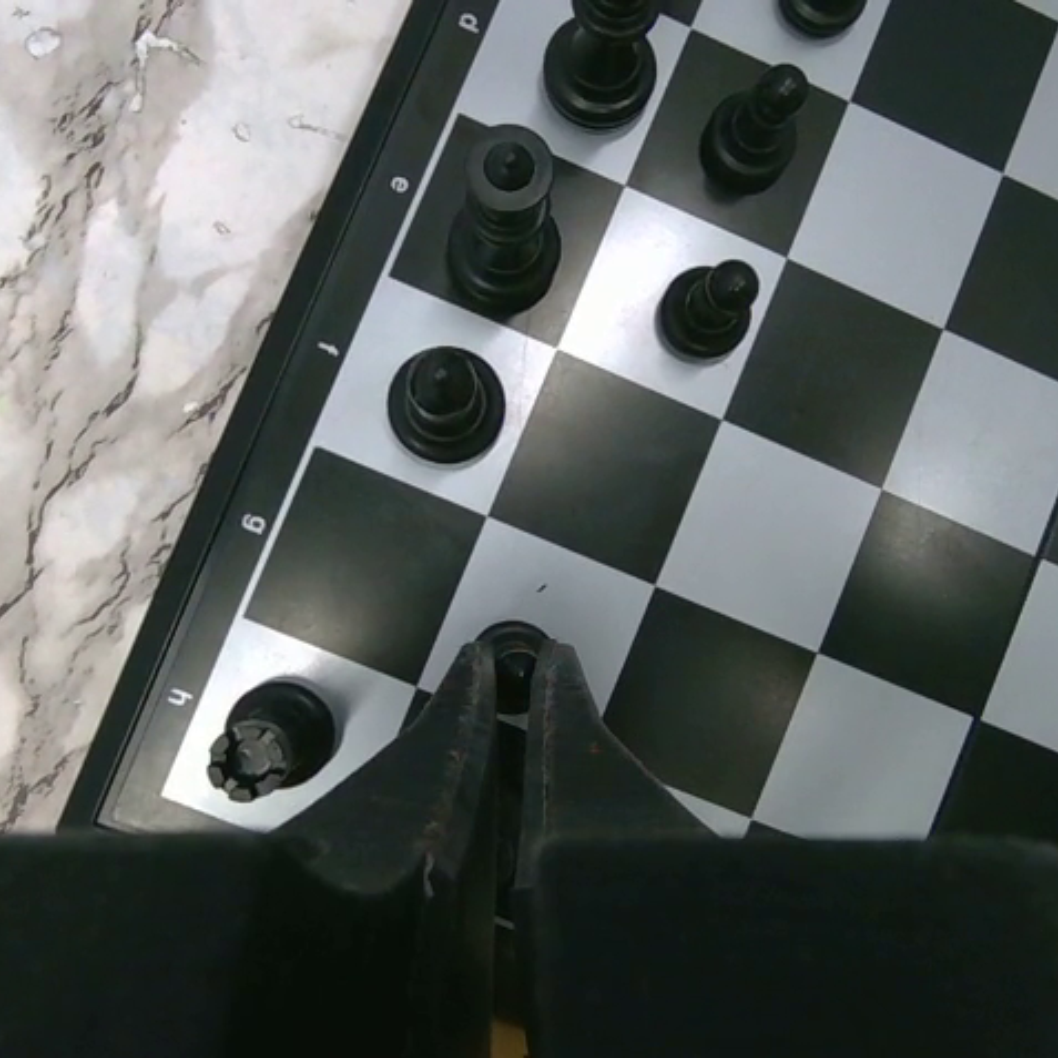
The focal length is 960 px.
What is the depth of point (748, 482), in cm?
17.0
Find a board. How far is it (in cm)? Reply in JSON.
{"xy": [972, 564], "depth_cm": 17.4}
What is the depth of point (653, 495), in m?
0.168
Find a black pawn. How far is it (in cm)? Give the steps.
Position in the image: (750, 131)
Opposite edges: (725, 189), (788, 64)
Size in pixels = sqrt((788 - 725)**2 + (189 - 64)**2) = 140 px
Real size ~ 2.4 cm
Depth = focal length * real size / size in pixels = 960 * 2.4 / 140 = 16.5 cm
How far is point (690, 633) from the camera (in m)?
0.169
